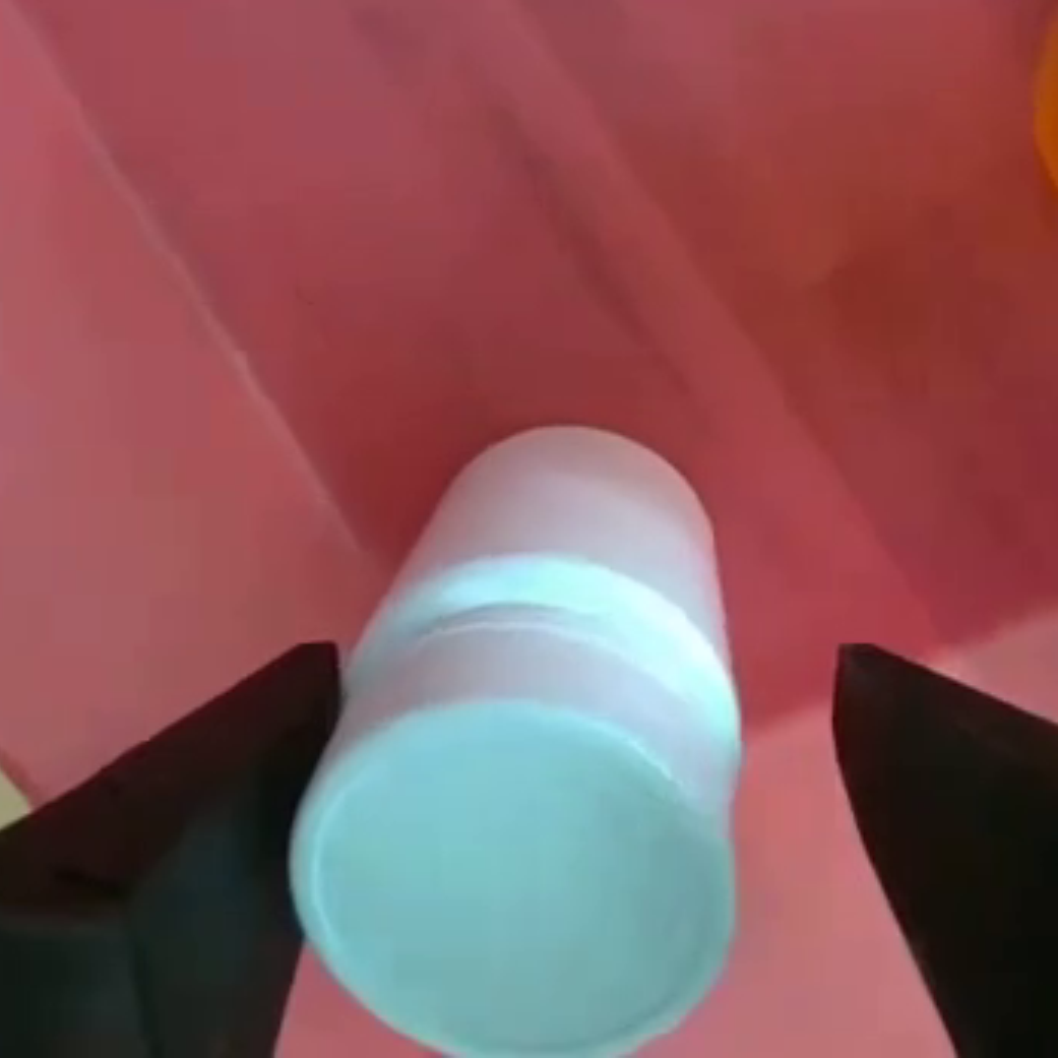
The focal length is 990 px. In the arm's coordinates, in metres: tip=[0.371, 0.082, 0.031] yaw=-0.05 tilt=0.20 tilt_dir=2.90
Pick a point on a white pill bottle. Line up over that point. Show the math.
White pill bottle: at (538, 736)
Going straight down, the gripper lands at: (608, 681)
Offset right in the picture ≈ -0.003 m
Offset up in the picture ≈ 0.012 m (measured parallel to the ground, though from here the point appears below the landing spot)
Picture right, in the arm's axes = (cos(yaw), sin(yaw)) = (cos(-0.05), sin(-0.05)) = (0.999, -0.050)
Picture up, in the arm's axes = (-sin(yaw), cos(yaw)) = (0.050, 0.999)
Move = offset right × picture right + offset up × picture up = -0.003 × (0.999, -0.050) + 0.012 × (0.050, 0.999) = (-0.002, 0.012) m
New position = tip + move = (0.371, 0.082) + (-0.002, 0.012) = (0.369, 0.094) m
Length of the move = √((-0.002)² + 0.012²) = 0.012 m
Lined up to begin with (within 0.02 m)? 0.012 < 0.02, so yes
